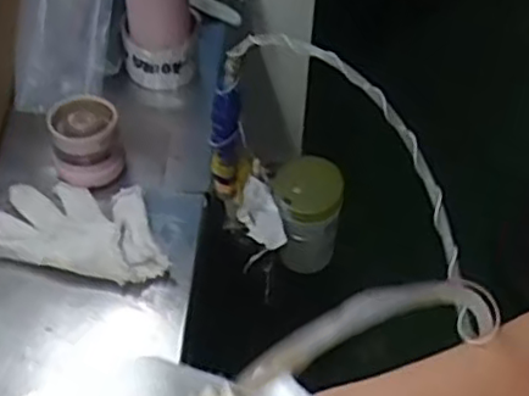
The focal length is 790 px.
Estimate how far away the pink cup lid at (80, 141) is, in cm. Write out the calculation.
Endpoints: (86, 94), (86, 188)
Actual span ~ 9.3 cm
Apparent span = 188 - 94 = 94 px
Distance = focal length * actual span / apparent span = 790 * 9.3 / 94 = 78.2 cm
